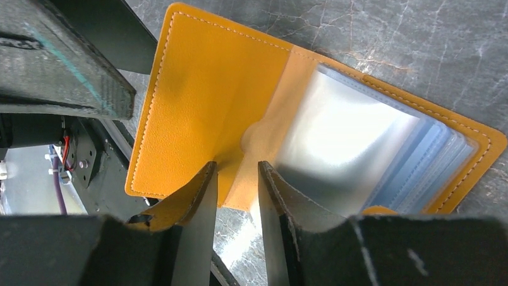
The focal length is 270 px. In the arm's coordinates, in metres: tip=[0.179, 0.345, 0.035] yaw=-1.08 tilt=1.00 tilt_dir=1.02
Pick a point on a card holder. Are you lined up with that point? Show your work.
Card holder: at (230, 76)
Going straight down, the gripper lands at: (239, 166)
Gap right in the image ≈ 0.011 m, ignoring height (the point only appears left of the landing spot because of the viewpoint)
Gap up in the image ≈ 0.045 m
Image right, in the arm's axes = (cos(yaw), sin(yaw)) = (cos(-1.08), sin(-1.08)) = (0.471, -0.882)
Image up, in the arm's axes = (-sin(yaw), cos(yaw)) = (0.882, 0.471)
Move = gap right × image right + gap up × image up = 0.011 × (0.471, -0.882) + 0.045 × (0.882, 0.471) = (0.045, 0.011) m
New position = tip + move = (0.179, 0.345) + (0.045, 0.011) = (0.224, 0.356) m
Length of the move = √(0.045² + 0.011²) = 0.046 m
Lined up (within 0.02 m)? 0.046 ≥ 0.02, so no
